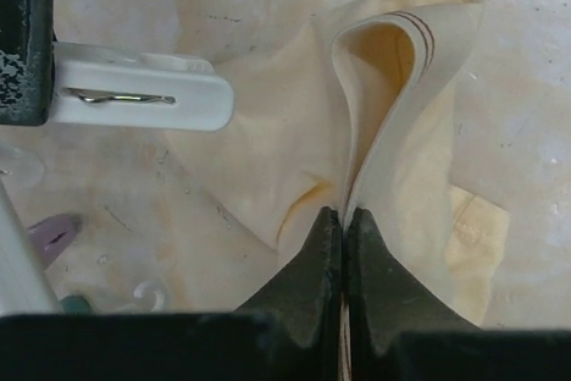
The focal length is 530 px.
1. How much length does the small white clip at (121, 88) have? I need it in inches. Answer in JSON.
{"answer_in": 1.5}
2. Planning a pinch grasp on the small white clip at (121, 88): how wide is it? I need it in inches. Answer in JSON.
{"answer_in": 0.7}
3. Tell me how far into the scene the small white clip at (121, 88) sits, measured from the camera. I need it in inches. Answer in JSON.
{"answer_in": 4.8}
